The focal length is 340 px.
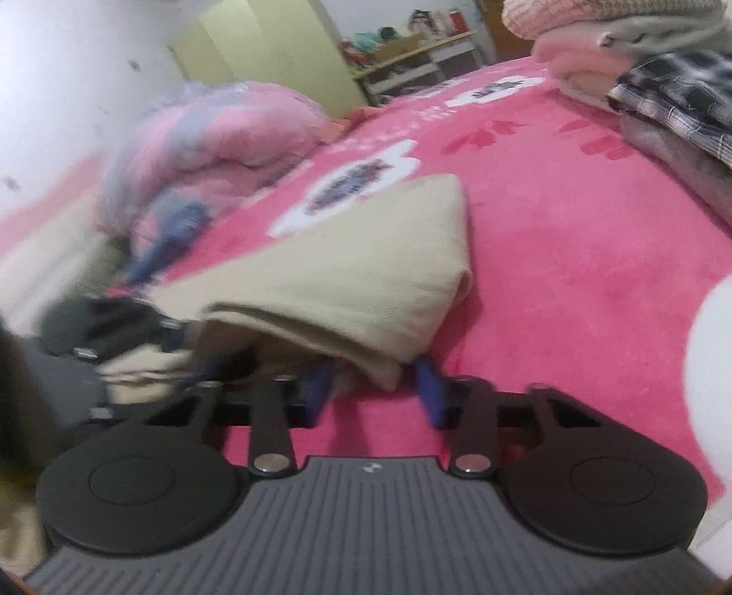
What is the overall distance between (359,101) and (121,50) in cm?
175.0

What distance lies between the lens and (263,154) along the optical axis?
81.6 cm

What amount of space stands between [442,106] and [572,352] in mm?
683

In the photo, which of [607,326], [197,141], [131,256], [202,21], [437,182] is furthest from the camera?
[202,21]

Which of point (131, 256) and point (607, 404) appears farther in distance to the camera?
point (131, 256)

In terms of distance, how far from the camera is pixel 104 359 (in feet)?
0.512

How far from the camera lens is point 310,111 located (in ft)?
3.468

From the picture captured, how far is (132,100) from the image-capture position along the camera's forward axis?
150.6cm

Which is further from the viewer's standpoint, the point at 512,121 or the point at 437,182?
the point at 512,121

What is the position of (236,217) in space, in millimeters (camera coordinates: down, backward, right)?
(-155, -755, -319)

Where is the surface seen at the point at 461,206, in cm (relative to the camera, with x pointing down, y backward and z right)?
(-5.4, -23.3, 6.4)

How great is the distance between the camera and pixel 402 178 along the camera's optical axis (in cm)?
41.7

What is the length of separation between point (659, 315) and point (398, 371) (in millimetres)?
124

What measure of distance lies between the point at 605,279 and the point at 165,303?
451 millimetres

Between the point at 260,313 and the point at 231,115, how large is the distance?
0.830 metres

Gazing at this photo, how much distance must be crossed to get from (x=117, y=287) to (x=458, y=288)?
1.159m

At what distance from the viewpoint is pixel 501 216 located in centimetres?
24.0

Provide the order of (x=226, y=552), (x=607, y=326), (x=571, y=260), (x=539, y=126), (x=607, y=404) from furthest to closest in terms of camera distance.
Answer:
(x=539, y=126), (x=571, y=260), (x=607, y=326), (x=607, y=404), (x=226, y=552)

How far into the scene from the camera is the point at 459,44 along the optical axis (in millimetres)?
1748

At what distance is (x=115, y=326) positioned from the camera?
0.171m

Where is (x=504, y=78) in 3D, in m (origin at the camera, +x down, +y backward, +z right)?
(-0.540, -0.736, 0.350)

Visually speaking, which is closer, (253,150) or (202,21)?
(253,150)

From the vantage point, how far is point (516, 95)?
53.6 centimetres
